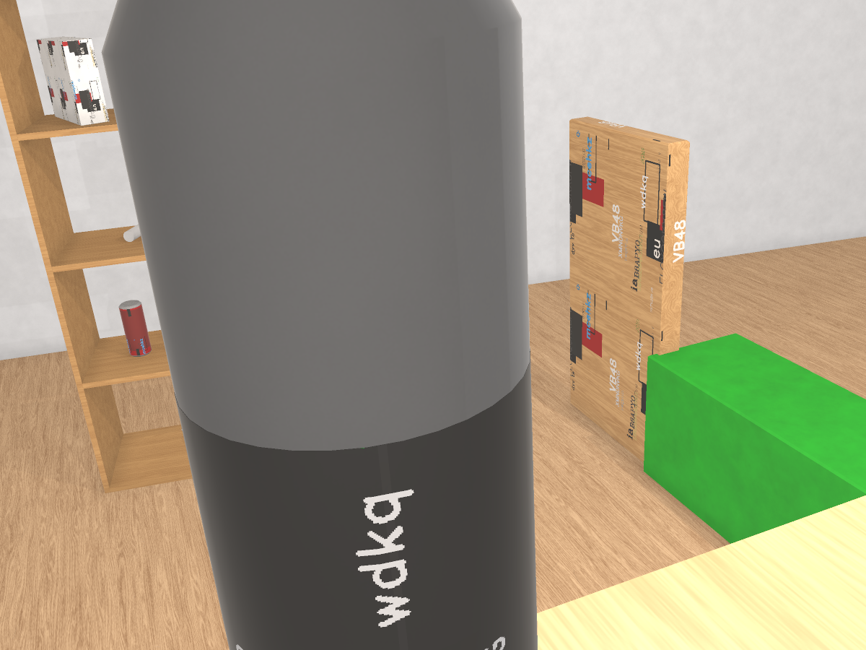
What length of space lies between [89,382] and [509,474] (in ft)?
6.368

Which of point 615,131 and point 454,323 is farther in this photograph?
point 615,131

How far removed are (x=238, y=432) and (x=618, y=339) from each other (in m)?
1.894

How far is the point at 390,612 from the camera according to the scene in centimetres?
18.7

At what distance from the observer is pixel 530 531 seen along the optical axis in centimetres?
21.4

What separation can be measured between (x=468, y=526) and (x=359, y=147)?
0.292 feet

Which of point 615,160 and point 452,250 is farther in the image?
point 615,160

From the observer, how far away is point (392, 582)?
184 mm

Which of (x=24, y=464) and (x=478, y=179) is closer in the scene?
(x=478, y=179)

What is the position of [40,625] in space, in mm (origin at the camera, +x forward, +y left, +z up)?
(1647, 776, -592)

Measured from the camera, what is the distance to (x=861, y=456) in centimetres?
144.6

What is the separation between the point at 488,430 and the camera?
18.3cm

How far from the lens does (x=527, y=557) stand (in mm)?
213

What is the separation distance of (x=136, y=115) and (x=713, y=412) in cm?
166.4

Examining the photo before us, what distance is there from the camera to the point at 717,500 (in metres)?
1.733

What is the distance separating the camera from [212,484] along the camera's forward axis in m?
0.188

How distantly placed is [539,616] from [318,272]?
0.761 ft

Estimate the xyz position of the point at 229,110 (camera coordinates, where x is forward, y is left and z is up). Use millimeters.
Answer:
(144, 35, 37)

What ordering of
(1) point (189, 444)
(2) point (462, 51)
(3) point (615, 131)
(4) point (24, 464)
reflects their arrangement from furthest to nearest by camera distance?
(4) point (24, 464)
(3) point (615, 131)
(1) point (189, 444)
(2) point (462, 51)

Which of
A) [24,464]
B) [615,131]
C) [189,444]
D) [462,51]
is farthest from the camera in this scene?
[24,464]

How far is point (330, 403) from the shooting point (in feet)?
0.543

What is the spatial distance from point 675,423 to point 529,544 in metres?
1.690

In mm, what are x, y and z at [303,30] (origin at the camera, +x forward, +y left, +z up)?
(140, 22, 49)
